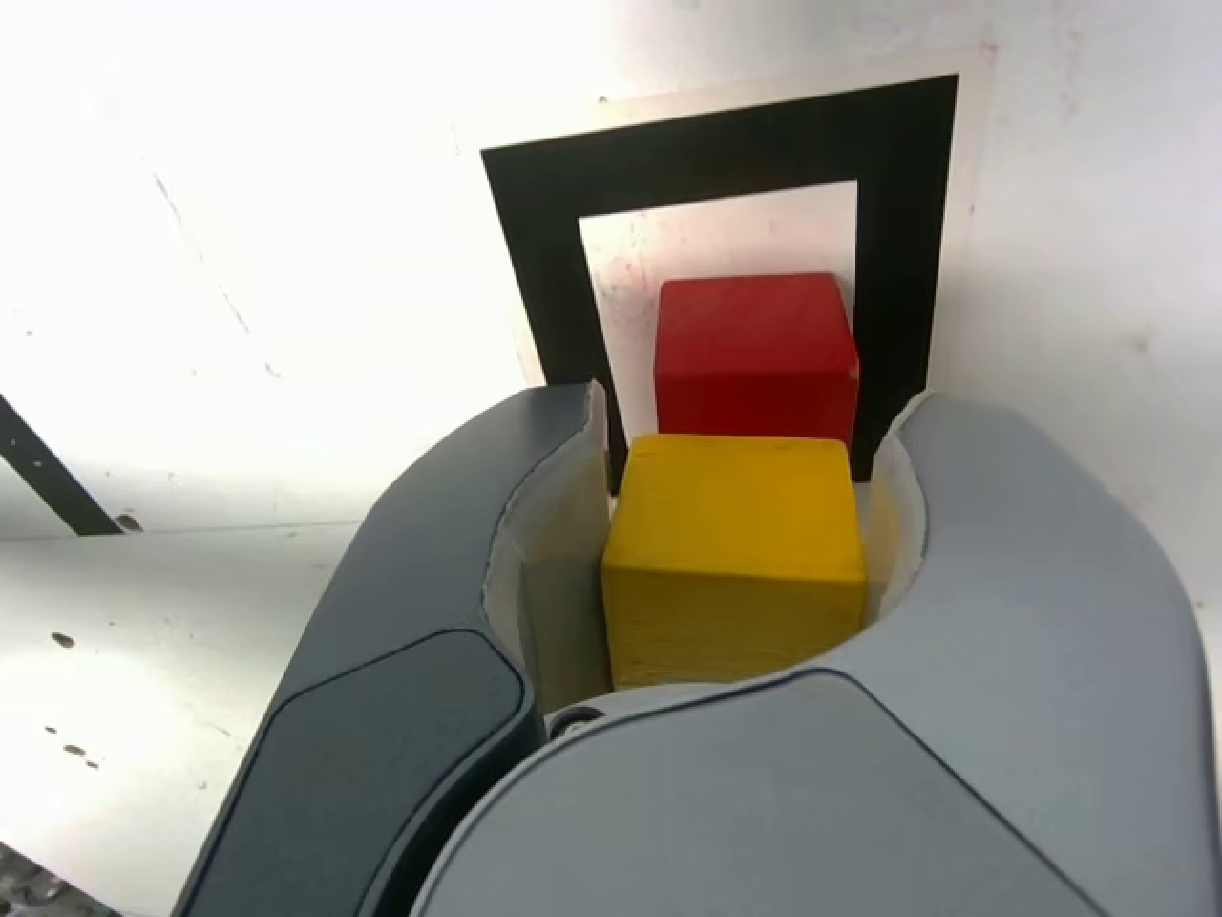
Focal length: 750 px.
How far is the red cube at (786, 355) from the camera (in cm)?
15.1
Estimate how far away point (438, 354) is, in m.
0.199
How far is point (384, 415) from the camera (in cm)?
21.5
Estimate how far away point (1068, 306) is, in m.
0.171
